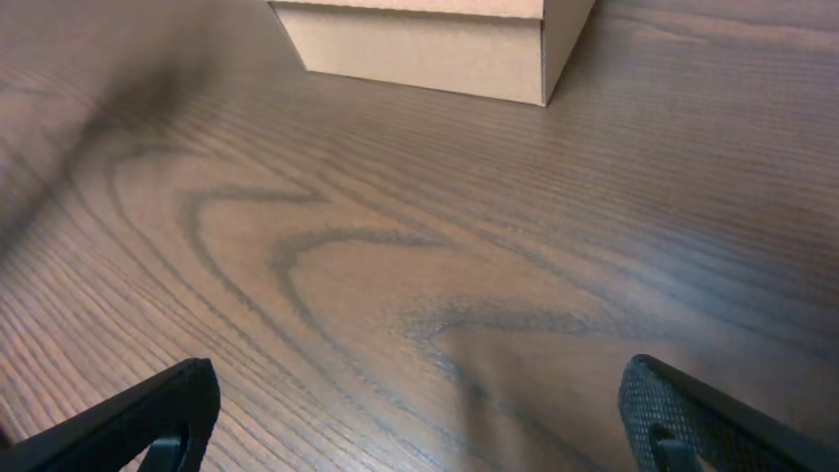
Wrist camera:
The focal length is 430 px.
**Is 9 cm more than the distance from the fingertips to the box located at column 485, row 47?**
Nope.

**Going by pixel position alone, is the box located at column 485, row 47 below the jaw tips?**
Nope.

